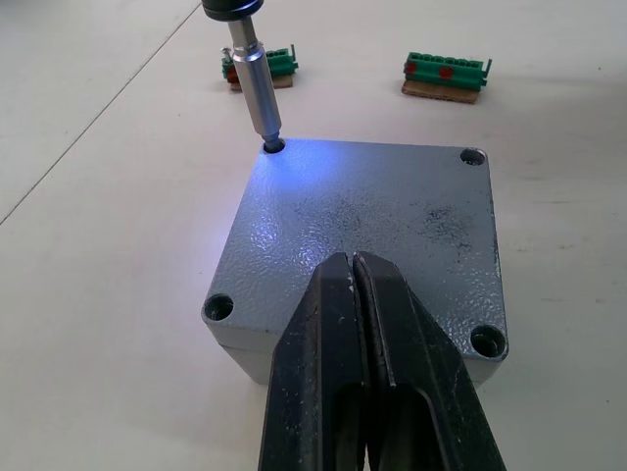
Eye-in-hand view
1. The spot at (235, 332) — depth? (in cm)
9.8 centimetres.
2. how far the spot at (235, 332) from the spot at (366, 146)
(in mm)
approx 76 millimetres
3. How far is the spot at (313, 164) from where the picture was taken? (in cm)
Around 13.1 centimetres.
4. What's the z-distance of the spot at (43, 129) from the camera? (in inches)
Close to 9.4 inches.
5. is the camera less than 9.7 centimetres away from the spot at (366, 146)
No
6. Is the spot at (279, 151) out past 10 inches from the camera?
No
